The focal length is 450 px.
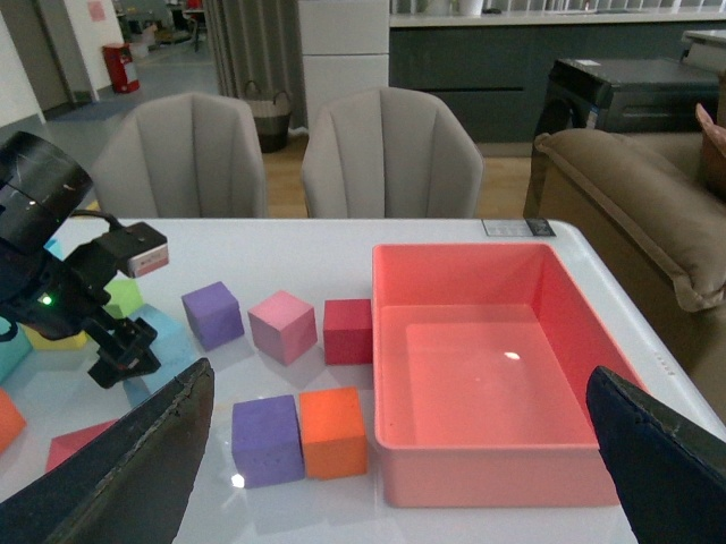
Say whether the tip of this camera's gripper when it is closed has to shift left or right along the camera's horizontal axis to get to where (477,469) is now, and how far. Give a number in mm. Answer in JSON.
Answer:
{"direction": "right", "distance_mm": 88}

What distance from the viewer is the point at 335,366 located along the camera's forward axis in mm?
581

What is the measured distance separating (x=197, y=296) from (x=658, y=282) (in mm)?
1006

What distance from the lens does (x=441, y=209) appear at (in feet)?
3.731

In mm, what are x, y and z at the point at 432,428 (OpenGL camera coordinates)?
(75, -165, -489)

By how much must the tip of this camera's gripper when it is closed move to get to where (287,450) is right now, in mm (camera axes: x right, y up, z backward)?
(-78, -138, -315)

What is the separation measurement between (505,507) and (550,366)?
0.684ft

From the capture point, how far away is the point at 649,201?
1.118 metres

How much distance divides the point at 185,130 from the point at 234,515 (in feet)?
3.259

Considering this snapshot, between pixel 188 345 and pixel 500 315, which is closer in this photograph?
pixel 188 345

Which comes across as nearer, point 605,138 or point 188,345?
point 188,345

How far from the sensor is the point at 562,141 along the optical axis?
1597 mm

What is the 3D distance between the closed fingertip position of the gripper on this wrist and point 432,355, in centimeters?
50.1

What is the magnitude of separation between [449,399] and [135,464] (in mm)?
488

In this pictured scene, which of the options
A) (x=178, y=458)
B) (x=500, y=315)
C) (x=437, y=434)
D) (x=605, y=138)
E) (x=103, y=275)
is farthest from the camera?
(x=605, y=138)

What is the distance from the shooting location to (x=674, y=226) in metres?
1.016

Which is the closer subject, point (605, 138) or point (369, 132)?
point (369, 132)

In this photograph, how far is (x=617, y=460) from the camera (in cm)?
8.9

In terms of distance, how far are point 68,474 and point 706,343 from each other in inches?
44.88

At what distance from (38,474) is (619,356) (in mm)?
593

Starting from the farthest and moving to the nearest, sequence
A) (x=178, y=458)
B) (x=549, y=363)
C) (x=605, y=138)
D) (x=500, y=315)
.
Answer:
(x=605, y=138) > (x=500, y=315) > (x=549, y=363) > (x=178, y=458)

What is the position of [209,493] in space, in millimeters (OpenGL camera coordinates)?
(-150, -211, -436)

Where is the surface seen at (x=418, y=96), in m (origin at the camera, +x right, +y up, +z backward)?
(0.129, 0.429, -1.070)

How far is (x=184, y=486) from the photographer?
0.087 m

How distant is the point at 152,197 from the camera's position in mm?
1210

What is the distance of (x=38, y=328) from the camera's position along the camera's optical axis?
365mm

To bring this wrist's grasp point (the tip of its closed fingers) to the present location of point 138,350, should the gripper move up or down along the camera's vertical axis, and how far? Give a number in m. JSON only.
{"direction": "down", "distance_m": 0.049}
